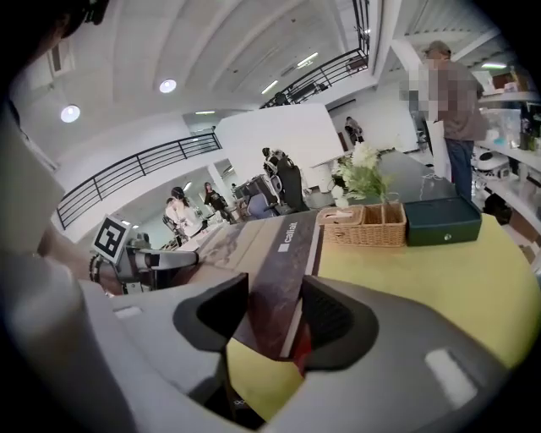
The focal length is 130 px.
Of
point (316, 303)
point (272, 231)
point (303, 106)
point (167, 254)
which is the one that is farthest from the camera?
point (303, 106)

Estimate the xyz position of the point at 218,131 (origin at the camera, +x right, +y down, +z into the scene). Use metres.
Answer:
(-2.073, -3.036, 4.096)

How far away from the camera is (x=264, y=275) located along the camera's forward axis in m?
0.11

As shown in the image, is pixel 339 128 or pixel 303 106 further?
pixel 339 128

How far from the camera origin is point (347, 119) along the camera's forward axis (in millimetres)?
3541

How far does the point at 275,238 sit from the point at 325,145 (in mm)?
3329

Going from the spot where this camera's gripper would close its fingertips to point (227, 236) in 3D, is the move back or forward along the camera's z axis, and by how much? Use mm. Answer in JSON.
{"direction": "forward", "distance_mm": 60}

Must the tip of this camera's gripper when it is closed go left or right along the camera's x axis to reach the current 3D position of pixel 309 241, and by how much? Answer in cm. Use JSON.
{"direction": "right", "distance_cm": 4.1}

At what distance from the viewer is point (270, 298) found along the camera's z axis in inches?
3.73

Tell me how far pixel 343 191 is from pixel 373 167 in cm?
10.6

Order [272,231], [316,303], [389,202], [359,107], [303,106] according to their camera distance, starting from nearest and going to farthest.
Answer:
[316,303] < [272,231] < [389,202] < [303,106] < [359,107]

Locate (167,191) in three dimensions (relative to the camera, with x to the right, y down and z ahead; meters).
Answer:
(-3.776, -0.747, 3.752)

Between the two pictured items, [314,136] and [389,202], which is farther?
[314,136]

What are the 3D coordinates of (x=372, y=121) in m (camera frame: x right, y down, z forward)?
(3.406, -3.158, 3.192)

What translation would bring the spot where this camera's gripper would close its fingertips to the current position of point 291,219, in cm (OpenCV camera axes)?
(2.7, -4.5, 3.8)

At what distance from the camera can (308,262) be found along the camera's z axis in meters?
0.10

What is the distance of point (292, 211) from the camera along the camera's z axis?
127.4cm

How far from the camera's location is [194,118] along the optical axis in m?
4.14

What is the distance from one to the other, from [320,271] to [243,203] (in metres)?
3.96

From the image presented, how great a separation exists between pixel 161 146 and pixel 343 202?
5255 millimetres

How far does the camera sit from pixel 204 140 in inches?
166.74

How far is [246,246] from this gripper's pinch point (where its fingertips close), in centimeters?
4.2

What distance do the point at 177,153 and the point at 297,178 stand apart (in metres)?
4.51

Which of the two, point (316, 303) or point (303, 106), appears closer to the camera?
point (316, 303)

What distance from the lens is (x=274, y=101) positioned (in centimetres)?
414.8

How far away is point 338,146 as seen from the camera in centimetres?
262.3

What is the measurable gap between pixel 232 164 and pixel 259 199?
130.87 inches
